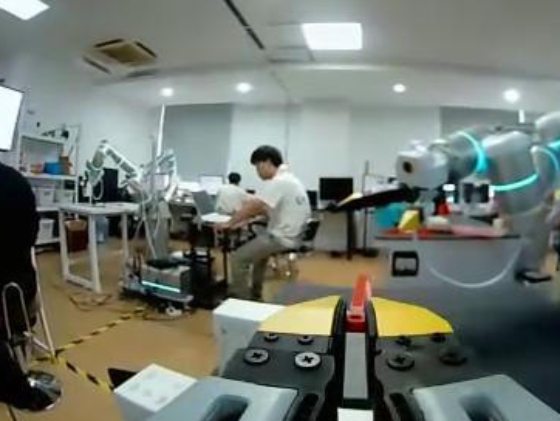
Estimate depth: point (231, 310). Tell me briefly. From the lens, point (231, 310) is about 0.43 m away.
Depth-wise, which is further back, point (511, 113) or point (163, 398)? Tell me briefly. Comparing point (163, 398) and point (511, 113), the more distant object is point (511, 113).
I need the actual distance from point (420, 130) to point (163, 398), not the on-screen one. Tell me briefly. The distance of point (420, 130) from point (163, 398) is about 4.92 m.
